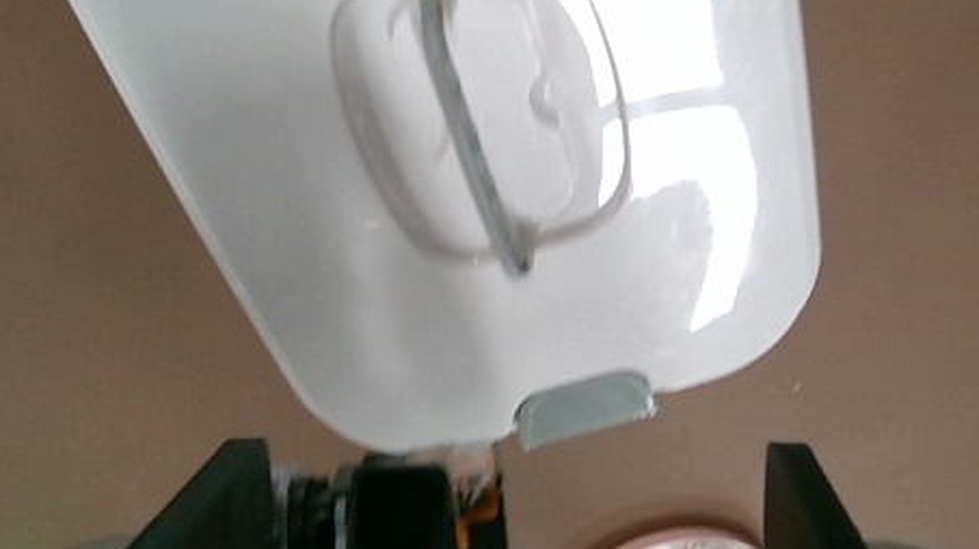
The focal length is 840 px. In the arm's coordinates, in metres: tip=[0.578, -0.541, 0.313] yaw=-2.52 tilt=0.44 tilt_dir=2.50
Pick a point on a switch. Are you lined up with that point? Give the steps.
Switch: at (483, 519)
Going straight down, the gripper lands at: (480, 165)
Offset right in the image ≈ -0.009 m
Offset up in the image ≈ -0.085 m
Image right, in the arm's axes = (cos(yaw), sin(yaw)) = (cos(-2.52), sin(-2.52)) = (-0.813, -0.582)
Image up, in the arm's axes = (-sin(yaw), cos(yaw)) = (0.582, -0.813)
Move = offset right · image right + offset up · image up = -0.009 · (-0.813, -0.582) + (-0.085) · (0.582, -0.813) = (-0.042, 0.074) m
Goal = tip + move = (0.578, -0.541) + (-0.042, 0.074) = (0.536, -0.467) m
Distance to move = √((-0.042)² + 0.074²) = 0.085 m
Lined up (within 0.02 m)? 0.085 ≥ 0.02, so no
